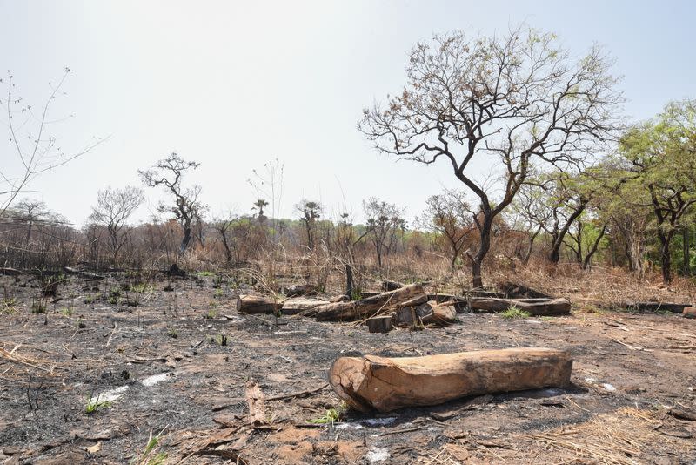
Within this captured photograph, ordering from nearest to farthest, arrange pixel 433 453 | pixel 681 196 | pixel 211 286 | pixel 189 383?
1. pixel 433 453
2. pixel 189 383
3. pixel 211 286
4. pixel 681 196

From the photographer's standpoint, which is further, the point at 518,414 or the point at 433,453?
the point at 518,414

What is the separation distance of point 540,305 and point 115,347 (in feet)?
22.9

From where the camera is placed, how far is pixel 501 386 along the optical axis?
9.61ft

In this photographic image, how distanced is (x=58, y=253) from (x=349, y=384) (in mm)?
11816

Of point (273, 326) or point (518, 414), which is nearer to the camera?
point (518, 414)

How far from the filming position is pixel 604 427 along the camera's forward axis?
2.41 m

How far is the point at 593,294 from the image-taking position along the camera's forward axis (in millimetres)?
9148

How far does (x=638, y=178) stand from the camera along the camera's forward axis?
48.8ft

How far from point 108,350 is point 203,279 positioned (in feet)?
28.0

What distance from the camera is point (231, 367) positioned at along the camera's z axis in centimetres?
390

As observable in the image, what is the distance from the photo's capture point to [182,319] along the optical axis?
6402 mm

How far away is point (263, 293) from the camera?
27.3 ft

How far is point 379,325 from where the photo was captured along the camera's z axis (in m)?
5.82

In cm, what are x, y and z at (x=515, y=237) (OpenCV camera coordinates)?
(917, 26, 2184)

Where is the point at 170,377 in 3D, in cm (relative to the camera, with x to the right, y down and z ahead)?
(-157, 128, 353)

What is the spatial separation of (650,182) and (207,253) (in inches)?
707

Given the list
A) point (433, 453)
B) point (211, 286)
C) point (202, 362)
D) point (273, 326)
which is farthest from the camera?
point (211, 286)

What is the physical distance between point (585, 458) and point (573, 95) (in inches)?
484

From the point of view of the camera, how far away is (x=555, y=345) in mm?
4961

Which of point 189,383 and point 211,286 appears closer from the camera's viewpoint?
point 189,383

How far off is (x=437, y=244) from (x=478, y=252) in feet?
55.6

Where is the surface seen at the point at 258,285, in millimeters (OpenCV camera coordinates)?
(-1803, 1064, 8070)
